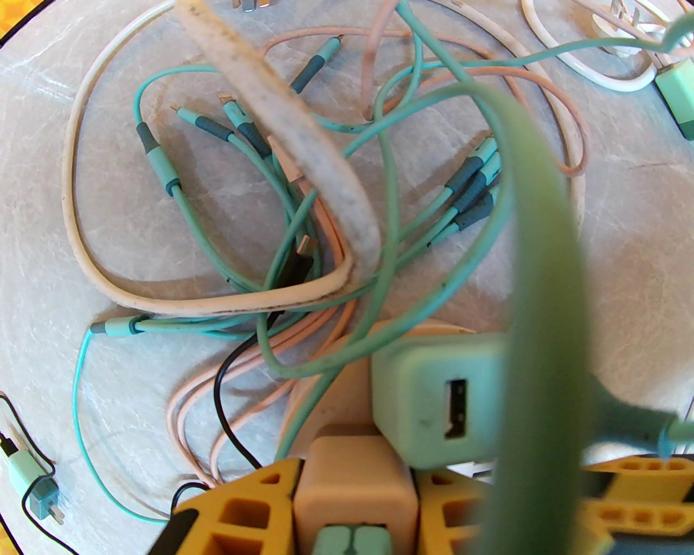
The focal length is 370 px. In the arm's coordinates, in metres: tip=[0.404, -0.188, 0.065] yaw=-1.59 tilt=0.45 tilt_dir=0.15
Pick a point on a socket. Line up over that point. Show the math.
Socket: at (347, 407)
Where the gripper would land: (327, 458)
Error right in the picture ≈ 0.005 m
Error up in the picture ≈ 0.011 m
Picture right, in the arm's axes = (cos(yaw), sin(yaw)) = (cos(-1.59), sin(-1.59)) = (-0.019, -1.000)
Picture up, in the arm's axes = (-sin(yaw), cos(yaw)) = (1.000, -0.019)
Move = error right × picture right + error up × picture up = 0.005 × (-0.019, -1.000) + 0.011 × (1.000, -0.019) = (0.011, -0.005) m
New position = tip + move = (0.404, -0.188) + (0.011, -0.005) = (0.415, -0.193) m
Distance to move = √(0.011² + (-0.005)²) = 0.012 m
Lined up before moving (within 0.02 m)? 0.012 < 0.02, so yes
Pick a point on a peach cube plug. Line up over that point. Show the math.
Peach cube plug: at (354, 487)
Where the gripper would land: (327, 458)
Error right in the picture ≈ 0.007 m
Error up in the picture ≈ 0.008 m, ignoring height (the point only appears below the landing spot because of the viewpoint)
Picture right, in the arm's axes = (cos(yaw), sin(yaw)) = (cos(-1.59), sin(-1.59)) = (-0.019, -1.000)
Picture up, in the arm's axes = (-sin(yaw), cos(yaw)) = (1.000, -0.019)
Move = error right × picture right + error up × picture up = 0.007 × (-0.019, -1.000) + 0.008 × (1.000, -0.019) = (0.008, -0.007) m
New position = tip + move = (0.404, -0.188) + (0.008, -0.007) = (0.412, -0.195) m
Distance to move = √(0.008² + (-0.007)²) = 0.011 m
Lined up before moving (within 0.02 m)? 0.011 < 0.02, so yes
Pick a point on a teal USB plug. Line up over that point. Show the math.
Teal USB plug: at (434, 401)
Where the gripper would land: (327, 458)
Error right in the picture ≈ 0.023 m
Error up in the picture ≈ 0.025 m
Picture right, in the arm's axes = (cos(yaw), sin(yaw)) = (cos(-1.59), sin(-1.59)) = (-0.019, -1.000)
Picture up, in the arm's axes = (-sin(yaw), cos(yaw)) = (1.000, -0.019)
Move = error right × picture right + error up × picture up = 0.023 × (-0.019, -1.000) + 0.025 × (1.000, -0.019) = (0.025, -0.023) m
New position = tip + move = (0.404, -0.188) + (0.025, -0.023) = (0.429, -0.211) m
Distance to move = √(0.025² + (-0.023)²) = 0.034 m
Lined up before moving (within 0.02 m)? 0.034 ≥ 0.02, so no
